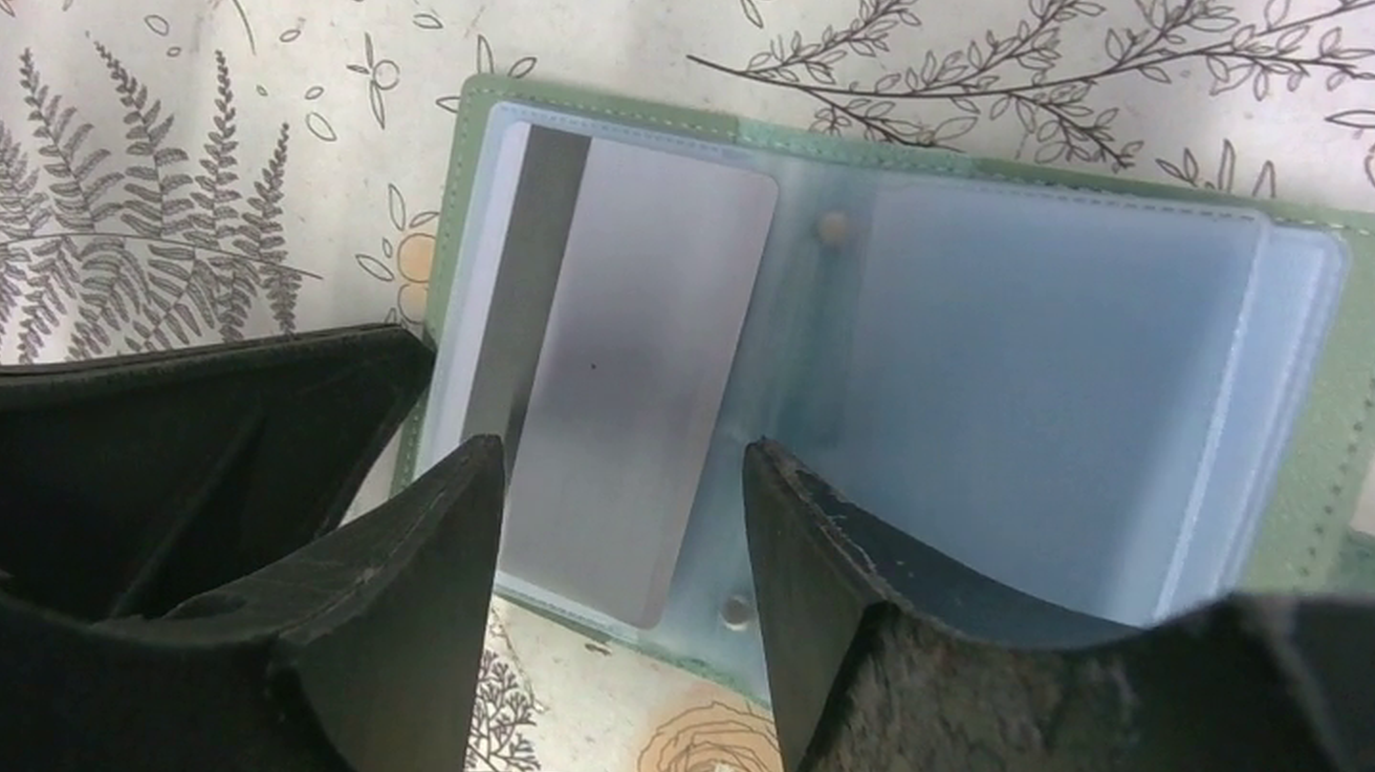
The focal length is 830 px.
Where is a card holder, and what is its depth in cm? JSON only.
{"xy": [1022, 352], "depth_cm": 12.7}
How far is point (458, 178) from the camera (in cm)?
17.6
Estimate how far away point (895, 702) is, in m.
0.07
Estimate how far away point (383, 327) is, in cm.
17.3
